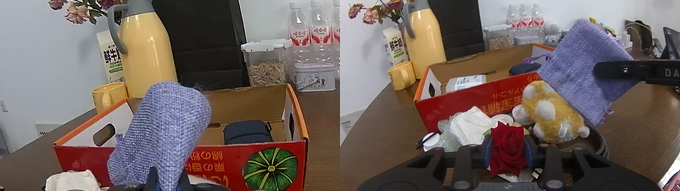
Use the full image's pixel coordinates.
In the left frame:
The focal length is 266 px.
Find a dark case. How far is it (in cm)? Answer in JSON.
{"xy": [246, 131], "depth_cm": 37.5}
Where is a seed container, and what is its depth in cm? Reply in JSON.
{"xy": [266, 63], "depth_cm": 62.3}
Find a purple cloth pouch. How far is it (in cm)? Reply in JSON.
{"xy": [162, 138], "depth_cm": 12.7}
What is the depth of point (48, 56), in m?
1.206
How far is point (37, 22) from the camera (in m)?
1.172
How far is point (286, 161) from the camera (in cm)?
24.4
